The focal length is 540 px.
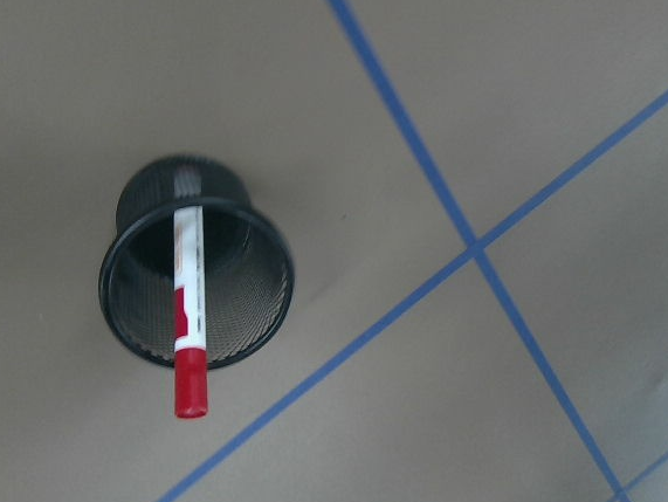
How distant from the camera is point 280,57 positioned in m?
0.347

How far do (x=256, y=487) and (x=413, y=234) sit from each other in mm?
250

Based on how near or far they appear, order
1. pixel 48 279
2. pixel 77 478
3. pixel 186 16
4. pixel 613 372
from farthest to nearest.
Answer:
1. pixel 613 372
2. pixel 77 478
3. pixel 48 279
4. pixel 186 16

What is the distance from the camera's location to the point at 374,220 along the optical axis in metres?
0.410

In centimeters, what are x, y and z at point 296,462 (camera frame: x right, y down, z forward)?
(-3.2, 18.0, 45.9)

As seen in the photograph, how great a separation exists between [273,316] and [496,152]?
0.715 ft

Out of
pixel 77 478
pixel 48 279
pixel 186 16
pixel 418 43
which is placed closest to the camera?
pixel 186 16

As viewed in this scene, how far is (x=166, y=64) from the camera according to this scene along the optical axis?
32.8 centimetres

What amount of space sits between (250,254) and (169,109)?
0.339 feet

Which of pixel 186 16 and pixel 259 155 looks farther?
pixel 259 155

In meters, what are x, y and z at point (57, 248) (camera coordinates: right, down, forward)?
(-0.177, -0.001, 0.345)

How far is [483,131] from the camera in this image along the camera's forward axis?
0.415 meters

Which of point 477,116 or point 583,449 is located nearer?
point 477,116

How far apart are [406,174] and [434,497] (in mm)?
318

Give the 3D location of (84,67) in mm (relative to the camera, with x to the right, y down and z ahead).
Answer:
(-145, -107, 316)

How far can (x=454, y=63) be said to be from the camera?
15.36 inches

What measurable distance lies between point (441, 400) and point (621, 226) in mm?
222

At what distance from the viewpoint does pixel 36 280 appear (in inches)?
13.77

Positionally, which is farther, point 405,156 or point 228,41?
point 405,156

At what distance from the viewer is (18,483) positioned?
39.5 cm

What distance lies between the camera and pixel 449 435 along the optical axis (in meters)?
0.501

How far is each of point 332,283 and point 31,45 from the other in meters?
0.246

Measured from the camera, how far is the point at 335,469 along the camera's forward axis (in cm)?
47.4
